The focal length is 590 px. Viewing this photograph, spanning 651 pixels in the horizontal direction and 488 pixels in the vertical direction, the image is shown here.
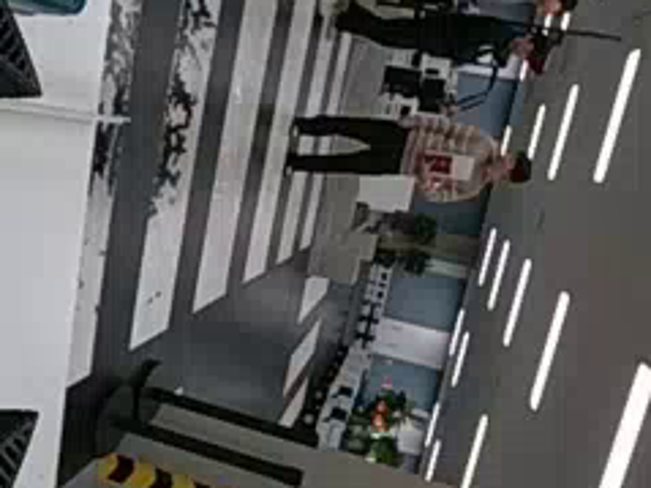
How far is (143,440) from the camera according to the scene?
2703 mm

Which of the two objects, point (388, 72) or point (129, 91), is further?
point (388, 72)

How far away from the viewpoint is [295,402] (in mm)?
8452

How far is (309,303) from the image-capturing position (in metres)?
7.455

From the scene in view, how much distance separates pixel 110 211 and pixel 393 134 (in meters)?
2.893

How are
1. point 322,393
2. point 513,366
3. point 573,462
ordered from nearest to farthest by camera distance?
point 573,462
point 513,366
point 322,393

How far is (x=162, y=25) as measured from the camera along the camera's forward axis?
224.7cm

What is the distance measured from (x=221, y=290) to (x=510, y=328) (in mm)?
5944

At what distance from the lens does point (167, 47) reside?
91.41 inches

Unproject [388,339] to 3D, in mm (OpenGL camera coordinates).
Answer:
(1282, -2037, -12833)

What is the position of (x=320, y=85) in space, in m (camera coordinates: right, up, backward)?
(-0.066, 1.393, -5.262)

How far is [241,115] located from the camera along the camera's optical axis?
11.095 ft

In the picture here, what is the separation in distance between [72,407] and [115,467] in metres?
0.473

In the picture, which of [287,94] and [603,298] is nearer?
[287,94]

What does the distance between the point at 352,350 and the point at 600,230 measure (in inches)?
308.06

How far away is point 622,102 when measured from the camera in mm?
6040

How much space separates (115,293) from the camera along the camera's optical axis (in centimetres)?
234.1

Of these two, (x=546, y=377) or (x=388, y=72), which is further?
(x=388, y=72)

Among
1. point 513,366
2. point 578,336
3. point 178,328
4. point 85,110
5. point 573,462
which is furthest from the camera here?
point 513,366

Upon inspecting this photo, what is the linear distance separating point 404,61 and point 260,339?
17.815 ft

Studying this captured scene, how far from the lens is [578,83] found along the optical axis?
320.62 inches

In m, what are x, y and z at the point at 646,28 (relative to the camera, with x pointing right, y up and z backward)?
(2.945, 1.998, -5.890)

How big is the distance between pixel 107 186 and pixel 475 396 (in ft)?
28.789
